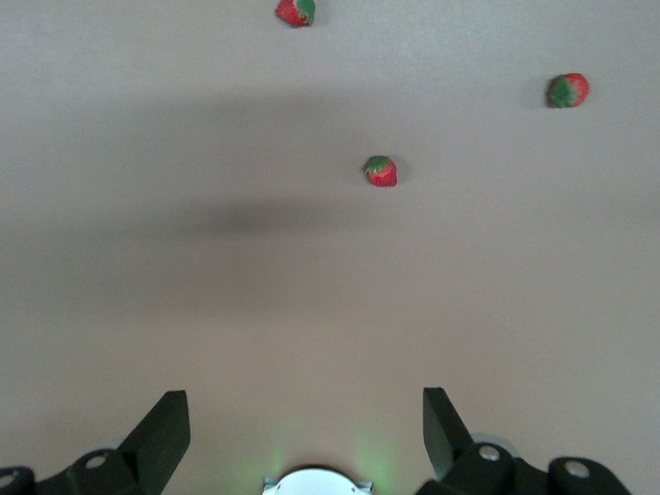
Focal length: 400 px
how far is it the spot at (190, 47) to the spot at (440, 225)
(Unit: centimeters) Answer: 33.0cm.
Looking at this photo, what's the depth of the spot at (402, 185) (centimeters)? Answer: 44.9cm.
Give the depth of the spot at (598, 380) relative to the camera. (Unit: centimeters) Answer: 54.4cm.
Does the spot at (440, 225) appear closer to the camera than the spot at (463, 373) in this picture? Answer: Yes.
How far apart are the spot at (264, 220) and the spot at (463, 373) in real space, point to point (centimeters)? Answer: 34.4cm.
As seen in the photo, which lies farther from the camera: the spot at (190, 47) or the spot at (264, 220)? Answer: The spot at (264, 220).
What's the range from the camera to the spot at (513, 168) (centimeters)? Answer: 43.4cm.
